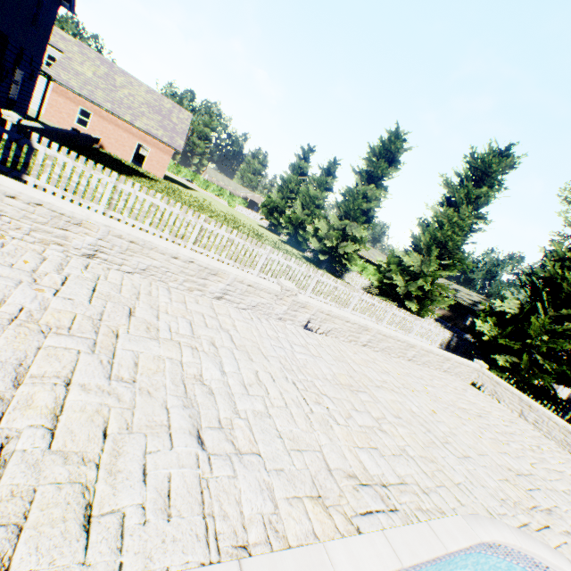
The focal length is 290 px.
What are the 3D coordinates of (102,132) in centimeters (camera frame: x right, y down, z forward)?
(-1704, -1422, 2653)

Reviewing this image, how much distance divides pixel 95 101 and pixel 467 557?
35195mm

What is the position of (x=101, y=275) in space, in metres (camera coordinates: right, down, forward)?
(-3.15, -0.18, 4.88)

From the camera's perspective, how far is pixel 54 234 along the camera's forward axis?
4.74 metres

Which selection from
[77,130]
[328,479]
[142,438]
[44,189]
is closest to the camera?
[142,438]

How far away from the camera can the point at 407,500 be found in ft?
11.8

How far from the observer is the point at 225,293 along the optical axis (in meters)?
6.39

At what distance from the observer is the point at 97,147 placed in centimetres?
2539

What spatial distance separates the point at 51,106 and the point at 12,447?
33.3 metres

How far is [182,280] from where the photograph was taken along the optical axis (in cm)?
589

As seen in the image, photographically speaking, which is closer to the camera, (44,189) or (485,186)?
(44,189)

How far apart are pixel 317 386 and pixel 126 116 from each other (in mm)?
32030

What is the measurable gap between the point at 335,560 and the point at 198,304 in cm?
445

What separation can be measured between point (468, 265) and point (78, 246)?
752 inches

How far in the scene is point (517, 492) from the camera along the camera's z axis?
17.4 feet

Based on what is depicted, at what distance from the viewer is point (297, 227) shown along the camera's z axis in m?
32.6

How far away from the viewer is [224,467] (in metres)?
2.72

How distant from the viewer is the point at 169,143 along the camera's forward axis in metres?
28.9

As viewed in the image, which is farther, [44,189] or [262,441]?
[44,189]

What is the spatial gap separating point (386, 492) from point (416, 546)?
61 cm

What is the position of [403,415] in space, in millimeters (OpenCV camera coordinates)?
(2434, 2673, 5879)

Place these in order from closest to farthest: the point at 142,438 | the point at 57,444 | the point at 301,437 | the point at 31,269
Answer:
the point at 57,444 → the point at 142,438 → the point at 301,437 → the point at 31,269

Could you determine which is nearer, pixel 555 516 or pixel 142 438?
pixel 142 438
